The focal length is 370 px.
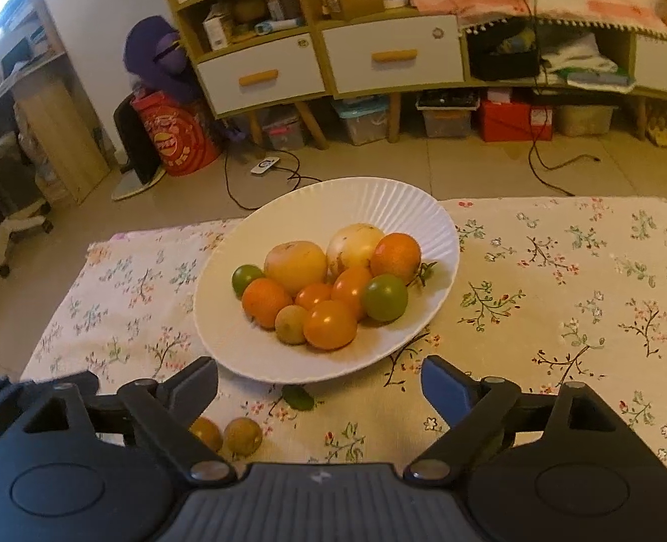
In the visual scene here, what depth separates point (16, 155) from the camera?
4.121ft

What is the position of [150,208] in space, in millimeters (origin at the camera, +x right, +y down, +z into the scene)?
(-645, -224, 1194)

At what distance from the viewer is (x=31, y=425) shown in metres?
0.056

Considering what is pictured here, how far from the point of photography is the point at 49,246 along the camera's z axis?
127.5 centimetres

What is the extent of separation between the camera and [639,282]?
0.771 ft

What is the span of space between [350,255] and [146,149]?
1.281 metres

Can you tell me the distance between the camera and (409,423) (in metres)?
0.216

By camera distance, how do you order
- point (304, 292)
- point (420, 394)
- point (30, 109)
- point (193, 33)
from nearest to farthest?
point (420, 394)
point (304, 292)
point (193, 33)
point (30, 109)

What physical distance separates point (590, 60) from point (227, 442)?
1.179 m

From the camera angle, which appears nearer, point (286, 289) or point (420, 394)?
point (420, 394)

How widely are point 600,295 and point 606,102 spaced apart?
3.179ft

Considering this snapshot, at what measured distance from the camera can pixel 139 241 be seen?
0.439m

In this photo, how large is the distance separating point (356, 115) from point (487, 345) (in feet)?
3.137

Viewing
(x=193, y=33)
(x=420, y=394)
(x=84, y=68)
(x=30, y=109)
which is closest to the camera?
(x=420, y=394)

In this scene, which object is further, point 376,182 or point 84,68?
point 84,68

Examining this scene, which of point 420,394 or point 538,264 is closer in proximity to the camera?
point 420,394

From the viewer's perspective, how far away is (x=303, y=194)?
1.150ft

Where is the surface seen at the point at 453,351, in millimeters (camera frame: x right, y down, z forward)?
(82, 55, 242)

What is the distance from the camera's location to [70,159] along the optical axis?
1.376m

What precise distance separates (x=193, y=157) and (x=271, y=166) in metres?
0.345

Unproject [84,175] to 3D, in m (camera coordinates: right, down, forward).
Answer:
(-1.199, -0.466, 1.473)

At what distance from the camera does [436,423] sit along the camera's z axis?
0.212 metres

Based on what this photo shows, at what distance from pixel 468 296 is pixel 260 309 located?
0.155 m
